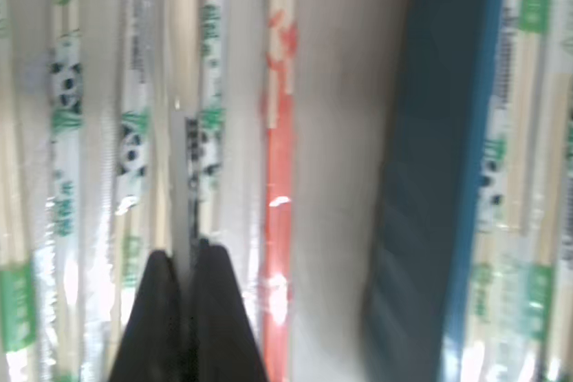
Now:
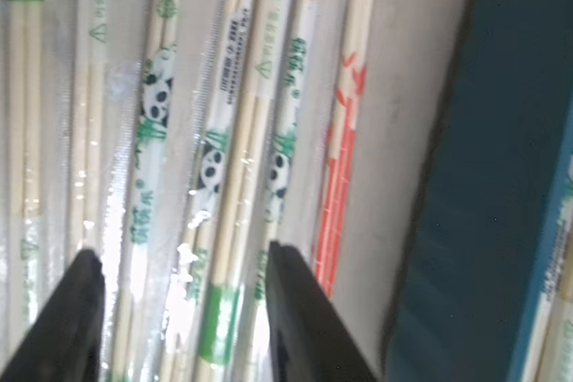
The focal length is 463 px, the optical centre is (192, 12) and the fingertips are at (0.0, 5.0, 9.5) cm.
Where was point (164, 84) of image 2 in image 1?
[70, 71]
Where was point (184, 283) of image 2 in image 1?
[118, 273]
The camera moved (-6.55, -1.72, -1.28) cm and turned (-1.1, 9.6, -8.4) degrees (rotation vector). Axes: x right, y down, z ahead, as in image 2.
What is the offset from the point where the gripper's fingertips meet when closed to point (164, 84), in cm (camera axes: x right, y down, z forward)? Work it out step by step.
Match in image 1: (70, 71)
Lens distortion: small
Without the rotation = (70, 71) rotated by (1.1, -9.6, 8.4) degrees = (-24, 40)
Shift in x = -24 - 164 = -188 px
Pixels from centre = -24 - 192 = -216 px
Depth = (focal length * move right - pixels from centre * move ahead) / shift = (463 * (-6.55) - (-216) * (-1.28)) / (-188) = (-3032.65 - 276.48) / (-188) = -3309.13 / (-188) = 17.6 cm
Right of the camera: about -1.1 cm
Down from the camera: about 2.5 cm
From the fingertips = (right, down, depth) - fingertips = (-1.1, 2.5, 17.6) - (0.0, 5.0, 9.5) = (-1.1, -2.5, 8.1) cm
Between the fingers? no
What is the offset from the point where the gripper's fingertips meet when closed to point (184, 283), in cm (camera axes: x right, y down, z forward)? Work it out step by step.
Match in image 1: (118, 273)
Lens distortion: small
Without the rotation = (118, 273) rotated by (1.1, -9.6, 8.4) degrees = (-2, 254)
Shift in x = -2 - 184 = -186 px
Pixels from centre = -2 - 192 = -194 px
Depth = (focal length * move right - pixels from centre * move ahead) / shift = (463 * (-6.55) - (-194) * (-1.28)) / (-186) = (-3032.65 - 248.32) / (-186) = -3280.97 / (-186) = 17.6 cm
Right of the camera: about -0.3 cm
Down from the camera: about 9.7 cm
From the fingertips = (right, down, depth) - fingertips = (-0.3, 9.7, 17.6) - (0.0, 5.0, 9.5) = (-0.3, 4.7, 8.1) cm
Between the fingers? no
